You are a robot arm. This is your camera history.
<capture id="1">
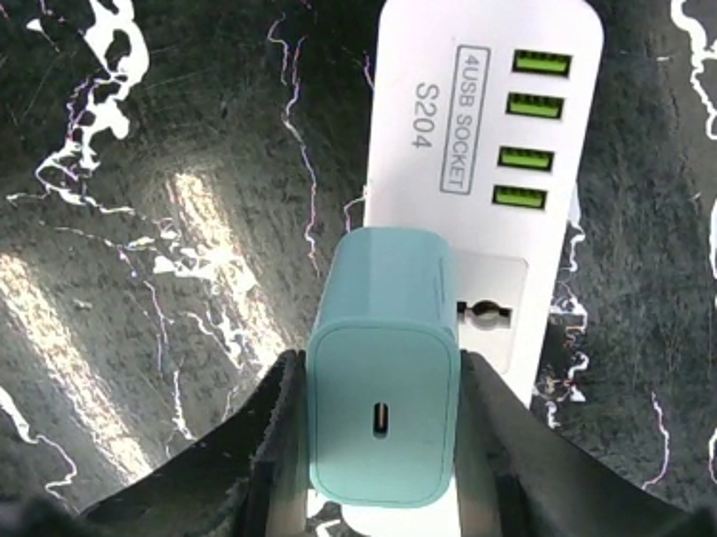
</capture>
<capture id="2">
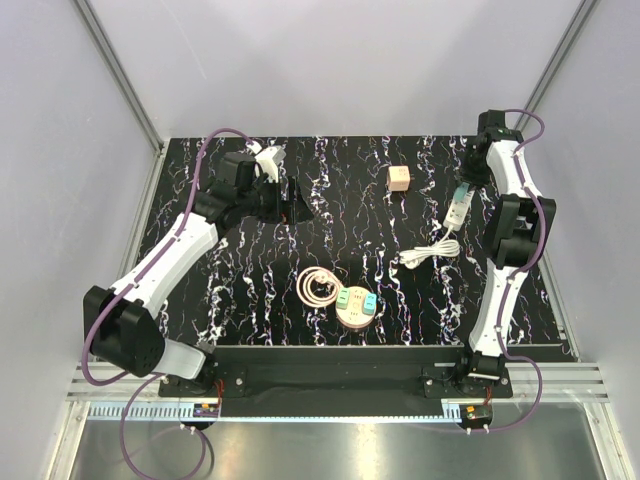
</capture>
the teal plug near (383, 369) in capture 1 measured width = 3 centimeters.
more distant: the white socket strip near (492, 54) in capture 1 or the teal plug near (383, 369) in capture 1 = The white socket strip.
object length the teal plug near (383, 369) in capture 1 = 6 centimeters.
